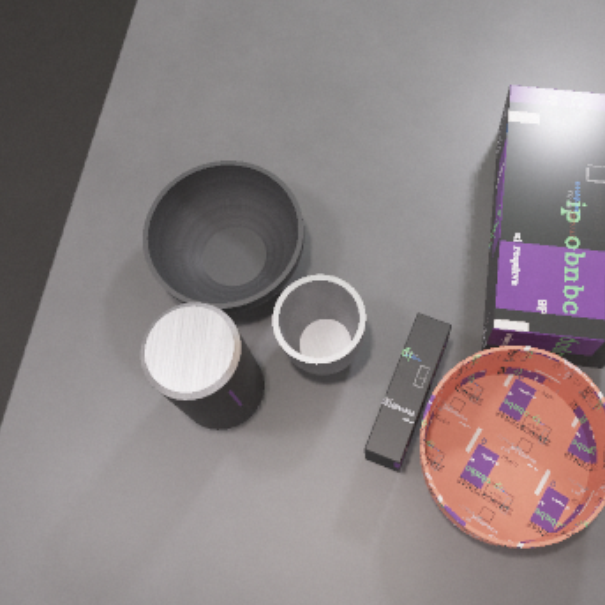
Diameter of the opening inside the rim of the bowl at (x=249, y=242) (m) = 0.117
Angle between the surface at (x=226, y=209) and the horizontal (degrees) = 39
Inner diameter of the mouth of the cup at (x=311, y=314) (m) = 0.059
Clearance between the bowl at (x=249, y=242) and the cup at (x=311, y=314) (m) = 0.012
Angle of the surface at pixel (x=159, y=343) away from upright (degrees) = 90
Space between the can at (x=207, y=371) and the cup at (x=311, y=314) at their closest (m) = 0.021
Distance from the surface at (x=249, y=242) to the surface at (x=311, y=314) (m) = 0.087
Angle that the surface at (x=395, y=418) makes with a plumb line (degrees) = 90
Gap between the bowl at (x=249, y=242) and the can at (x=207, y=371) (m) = 0.016
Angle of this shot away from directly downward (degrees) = 19
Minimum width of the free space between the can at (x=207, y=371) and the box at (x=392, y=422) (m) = 0.092
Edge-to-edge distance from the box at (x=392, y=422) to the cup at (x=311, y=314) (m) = 0.030
